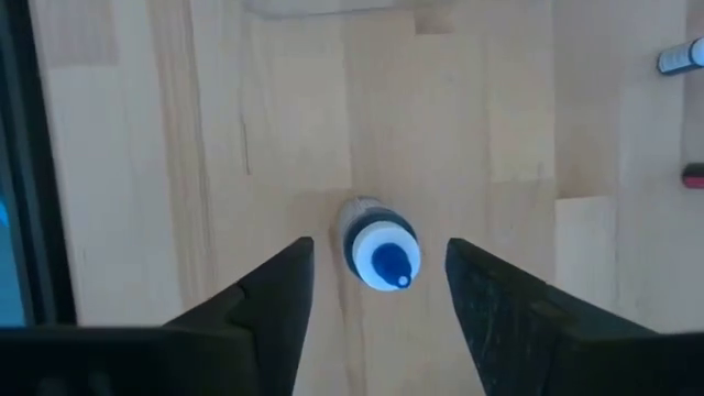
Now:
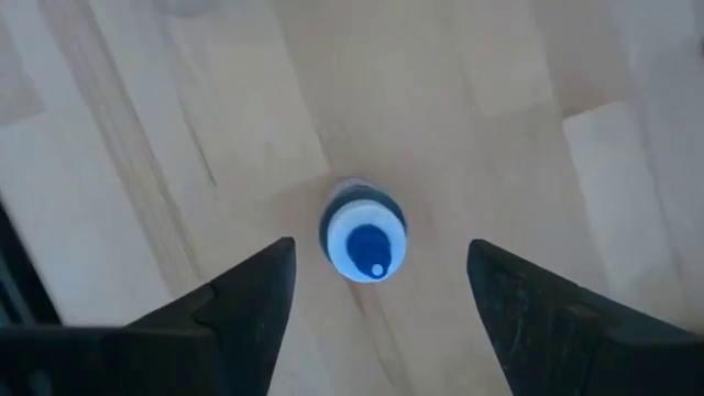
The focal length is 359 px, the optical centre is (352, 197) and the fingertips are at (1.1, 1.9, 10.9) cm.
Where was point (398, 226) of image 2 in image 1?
[417, 249]
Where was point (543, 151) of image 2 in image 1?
[535, 220]
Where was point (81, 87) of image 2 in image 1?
[157, 51]
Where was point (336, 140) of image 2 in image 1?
[365, 161]
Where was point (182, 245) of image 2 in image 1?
[203, 224]
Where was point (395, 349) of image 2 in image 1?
[362, 358]
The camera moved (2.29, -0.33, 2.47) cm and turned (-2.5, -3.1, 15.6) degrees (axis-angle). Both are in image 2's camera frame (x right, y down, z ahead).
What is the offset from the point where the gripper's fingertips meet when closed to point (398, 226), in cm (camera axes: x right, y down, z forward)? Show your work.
In image 1: (417, 249)
Lens distortion: small
Corrected for the turn = (417, 249) rotated by (2.5, 3.1, -15.6) degrees = (446, 212)
Parallax in x = 446 - 398 = 48 px
Pixels from centre = 446 - 352 = 94 px
Depth = (focal length · move right - pixels from centre · move ahead) / parallax = (359 · 2.29 - 94 · 2.47) / 48 = (822.11 - 232.18) / 48 = 589.93 / 48 = 12.3 cm
Right of the camera = (x - centre x) · depth / focal length = (398 - 352) · 12.3 / 359 = 1.6 cm
Down from the camera = (y - centre y) · depth / focal length = (226 - 197) · 12.3 / 359 = 1.0 cm
From the fingertips = (right, down, depth) - fingertips = (1.6, 1.0, 12.3) - (1.1, 1.9, 10.9) = (0.5, -0.9, 1.4) cm
Would the fingertips close on that exact spot? no
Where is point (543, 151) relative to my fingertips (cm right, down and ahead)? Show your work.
In image 1: (535, 220)
Lens distortion: small
Corrected for the turn = (535, 220) rotated by (2.5, 3.1, -15.6) degrees = (557, 151)
Parallax in x = 557 - 543 = 14 px
Pixels from centre = 557 - 352 = 205 px
Depth = (focal length · move right - pixels from centre · move ahead) / parallax = (359 · 2.29 - 205 · 2.47) / 14 = (822.11 - 506.35) / 14 = 315.76 / 14 = 22.6 cm
Right of the camera ≈ 12.2 cm
Down from the camera ≈ -2.9 cm
From the fingertips = (right, down, depth) - fingertips = (12.2, -2.9, 22.6) - (1.1, 1.9, 10.9) = (11.1, -4.8, 11.7) cm
Would the fingertips close on that exact spot? no
